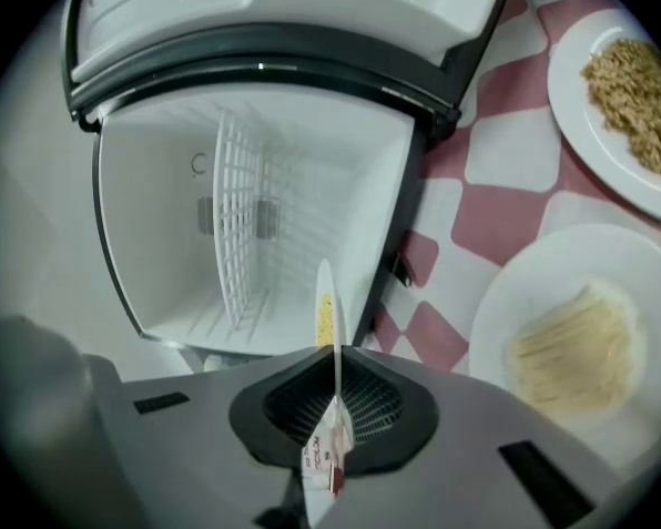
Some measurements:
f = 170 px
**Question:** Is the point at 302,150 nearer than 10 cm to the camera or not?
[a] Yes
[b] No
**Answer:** b

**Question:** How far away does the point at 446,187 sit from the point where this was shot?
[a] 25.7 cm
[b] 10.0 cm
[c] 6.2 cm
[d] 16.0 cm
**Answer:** d

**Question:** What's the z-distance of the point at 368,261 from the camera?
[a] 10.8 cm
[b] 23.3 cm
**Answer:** b

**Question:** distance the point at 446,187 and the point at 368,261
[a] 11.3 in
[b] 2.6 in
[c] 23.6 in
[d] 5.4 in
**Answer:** d

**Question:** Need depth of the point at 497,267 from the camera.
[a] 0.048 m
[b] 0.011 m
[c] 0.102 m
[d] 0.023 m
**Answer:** c

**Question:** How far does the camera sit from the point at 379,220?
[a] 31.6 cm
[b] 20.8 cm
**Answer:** b

